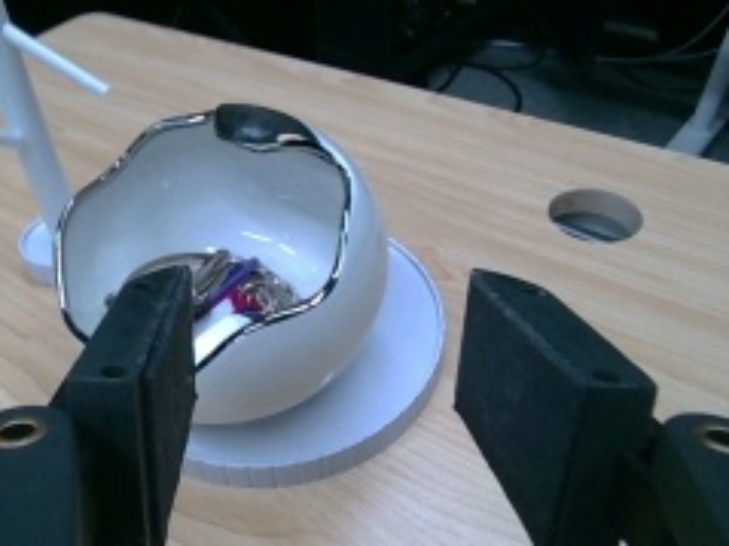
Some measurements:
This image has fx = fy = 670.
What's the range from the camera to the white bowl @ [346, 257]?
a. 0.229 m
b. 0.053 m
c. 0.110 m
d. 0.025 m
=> a
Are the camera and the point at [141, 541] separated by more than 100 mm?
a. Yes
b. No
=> b
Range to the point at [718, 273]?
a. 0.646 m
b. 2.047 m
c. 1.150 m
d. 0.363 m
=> d
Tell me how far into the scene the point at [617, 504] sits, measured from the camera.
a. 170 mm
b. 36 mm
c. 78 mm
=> c
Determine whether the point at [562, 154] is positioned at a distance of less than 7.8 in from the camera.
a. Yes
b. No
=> b
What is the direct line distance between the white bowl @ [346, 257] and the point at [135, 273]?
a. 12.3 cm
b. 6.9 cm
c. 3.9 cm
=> a
